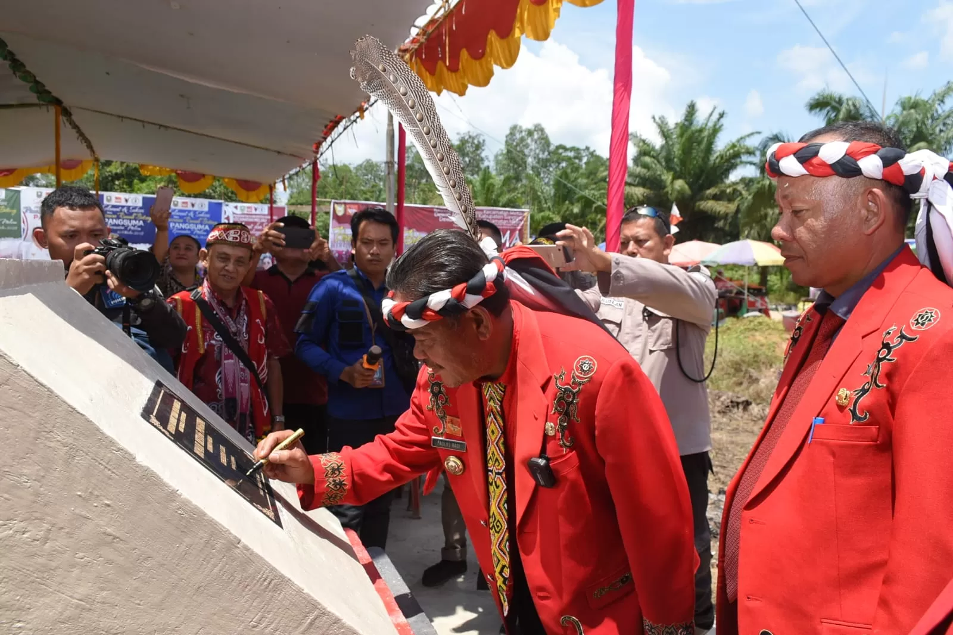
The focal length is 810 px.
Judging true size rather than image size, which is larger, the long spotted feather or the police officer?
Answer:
The police officer, by longest dimension.
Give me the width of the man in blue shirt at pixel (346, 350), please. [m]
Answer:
Probably around 0.44 m.
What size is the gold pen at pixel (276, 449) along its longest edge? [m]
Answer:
Roughly 0.15 m.
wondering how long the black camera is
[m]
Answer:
It's about 0.18 m long.
